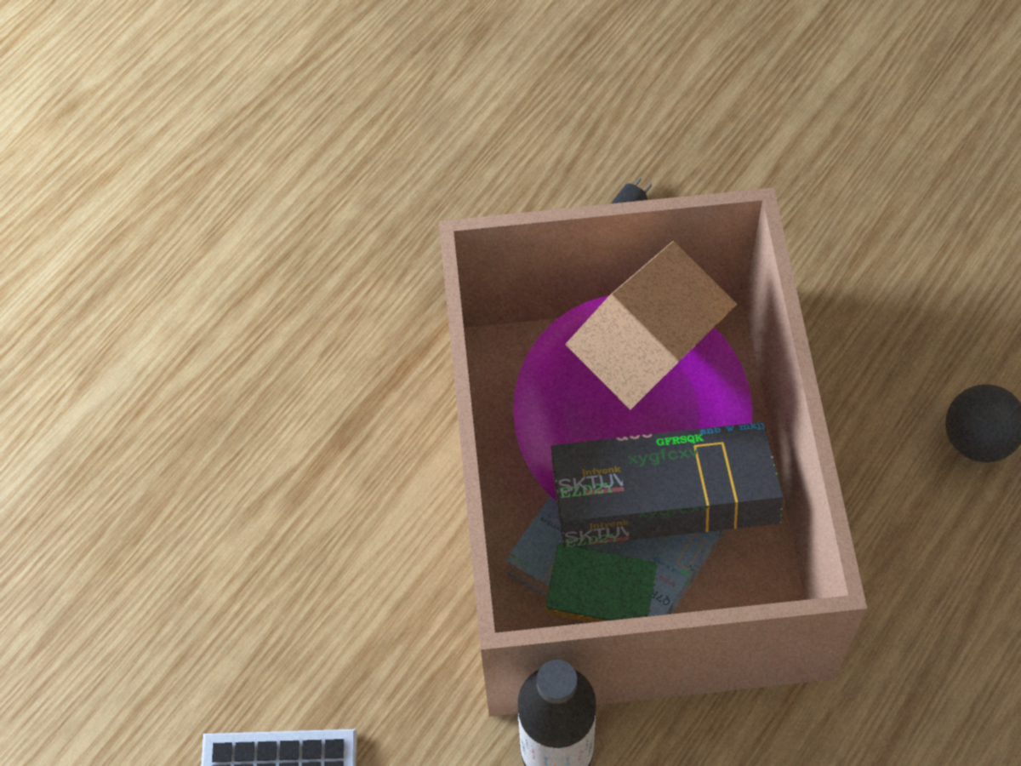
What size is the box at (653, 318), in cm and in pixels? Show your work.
Physical span: about 13.3 cm
Endpoints: (597, 375), (702, 270)
Span in the image = sqrt((702 - 597)^2 + (375 - 270)^2) = 148 px
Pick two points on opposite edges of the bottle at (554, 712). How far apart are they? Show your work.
Physical span: about 5.9 cm
Endpoints: (518, 712), (595, 712)
Span in the image = 595 - 518 = 77 px
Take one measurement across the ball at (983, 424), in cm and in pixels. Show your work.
Physical span: about 6.9 cm
Endpoints: (983, 385), (983, 461)
Span in the image = 461 - 385 = 76 px
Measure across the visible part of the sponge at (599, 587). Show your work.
Physical span: about 8.7 cm
Endpoints: (550, 578), (651, 597)
Span in the image = sqrt((651 - 550)^2 + (597 - 578)^2) = 103 px
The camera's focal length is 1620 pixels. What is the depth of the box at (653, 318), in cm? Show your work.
Depth = focal length * physical span / span in the image = 1620 * 13.3 / 148 = 145.6 cm
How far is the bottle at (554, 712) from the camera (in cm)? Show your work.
Depth = focal length * physical span / span in the image = 1620 * 5.9 / 77 = 124.1 cm
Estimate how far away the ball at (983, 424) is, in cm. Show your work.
Depth = focal length * physical span / span in the image = 1620 * 6.9 / 76 = 147.1 cm
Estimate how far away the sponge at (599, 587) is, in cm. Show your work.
Depth = focal length * physical span / span in the image = 1620 * 8.7 / 103 = 136.8 cm
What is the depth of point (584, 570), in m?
1.370
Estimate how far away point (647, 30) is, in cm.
175.7
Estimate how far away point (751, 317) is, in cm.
155.4
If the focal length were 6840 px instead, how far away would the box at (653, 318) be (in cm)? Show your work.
Depth = focal length * physical span / span in the image = 6840 * 13.3 / 148 = 614.7 cm
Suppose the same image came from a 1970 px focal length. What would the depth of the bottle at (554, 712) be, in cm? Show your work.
Depth = focal length * physical span / span in the image = 1970 * 5.9 / 77 = 150.9 cm
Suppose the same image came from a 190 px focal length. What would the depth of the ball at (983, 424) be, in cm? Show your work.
Depth = focal length * physical span / span in the image = 190 * 6.9 / 76 = 17.2 cm
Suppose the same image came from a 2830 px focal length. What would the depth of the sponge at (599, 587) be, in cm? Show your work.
Depth = focal length * physical span / span in the image = 2830 * 8.7 / 103 = 239.0 cm
